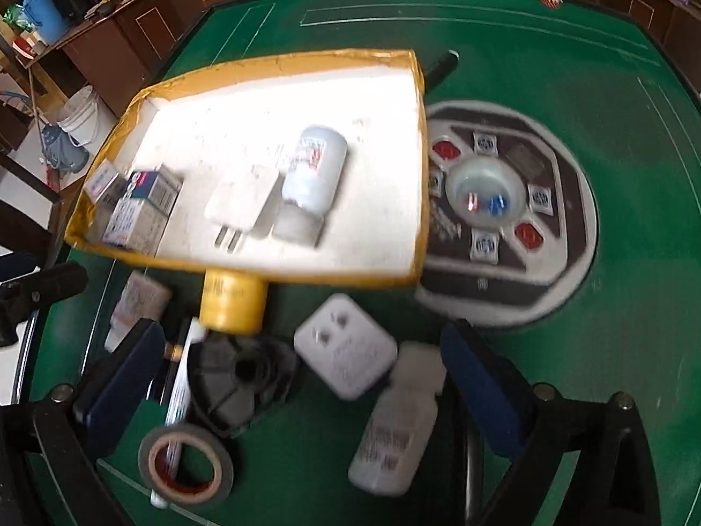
> In the wrist camera image, does the blue-and-white medicine box at pixel [141, 207] need to be moved right or left to be at the grey-white bottle at pixel [310, 179]?
Right
> Relative to the photo, should the grey-white bottle at pixel [310, 179] be pushed down or up so it arrives at the tape roll at pixel [184, 465]?
Down
> To end up at the round dice console at pixel [492, 207], should the grey-white bottle at pixel [310, 179] be nudged left or right?
Right
> Would you say the grey-white bottle at pixel [310, 179] is wider than 2.1 centimeters?
Yes
> Along the horizontal axis of the image, is the white adapter at pixel [345, 352] left or right of the round dice console at pixel [492, 207]?
Left
